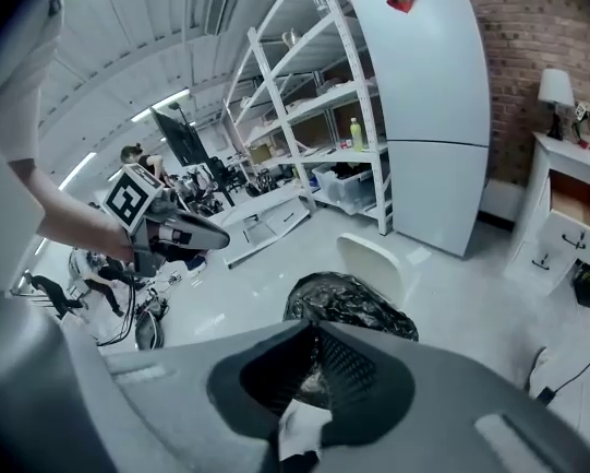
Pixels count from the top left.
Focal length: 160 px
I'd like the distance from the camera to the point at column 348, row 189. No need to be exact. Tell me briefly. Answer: Somewhere near 1100 millimetres.
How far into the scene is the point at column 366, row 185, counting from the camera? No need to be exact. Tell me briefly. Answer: It's 1133 millimetres away.
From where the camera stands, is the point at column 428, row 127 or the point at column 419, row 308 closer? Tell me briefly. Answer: I'd say the point at column 428, row 127.
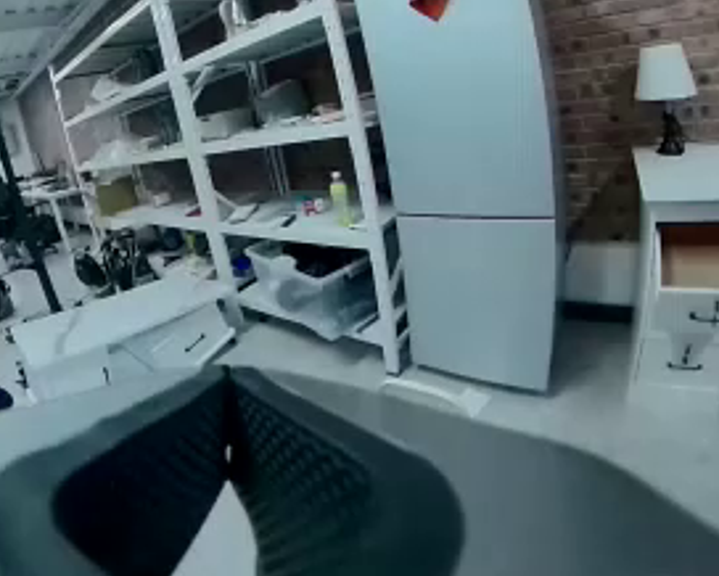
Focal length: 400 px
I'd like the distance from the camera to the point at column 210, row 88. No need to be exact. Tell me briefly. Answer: Somewhere near 2329 millimetres.
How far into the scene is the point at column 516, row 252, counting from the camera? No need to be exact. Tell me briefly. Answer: It's 1306 millimetres away.
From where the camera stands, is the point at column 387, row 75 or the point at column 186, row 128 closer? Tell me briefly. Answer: I'd say the point at column 387, row 75.
